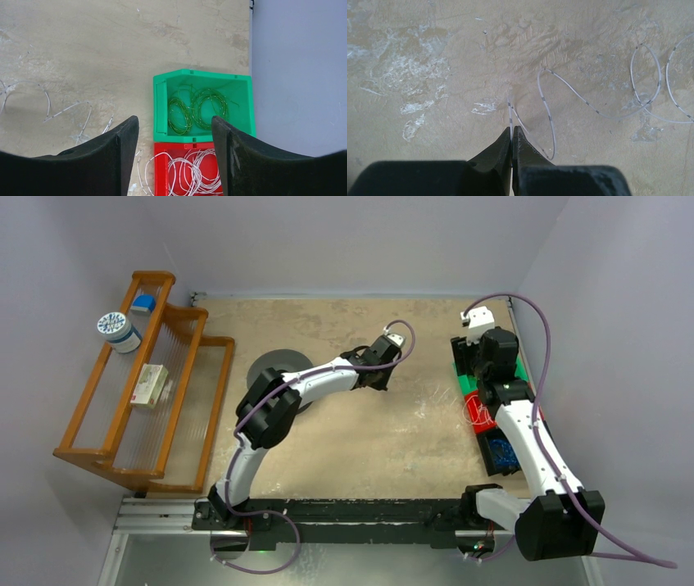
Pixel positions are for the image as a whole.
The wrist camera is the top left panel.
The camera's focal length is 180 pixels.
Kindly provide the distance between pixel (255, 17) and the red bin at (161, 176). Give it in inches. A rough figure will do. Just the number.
19

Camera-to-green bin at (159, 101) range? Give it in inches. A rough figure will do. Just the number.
13

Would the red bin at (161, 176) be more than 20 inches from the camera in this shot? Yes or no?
no

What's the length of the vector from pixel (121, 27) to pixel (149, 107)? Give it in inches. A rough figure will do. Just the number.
7

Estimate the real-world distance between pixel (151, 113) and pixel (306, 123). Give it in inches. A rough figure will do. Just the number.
12

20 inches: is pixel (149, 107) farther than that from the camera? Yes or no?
no

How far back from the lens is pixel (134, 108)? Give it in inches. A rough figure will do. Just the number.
13

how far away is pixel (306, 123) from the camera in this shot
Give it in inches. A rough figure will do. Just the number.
13

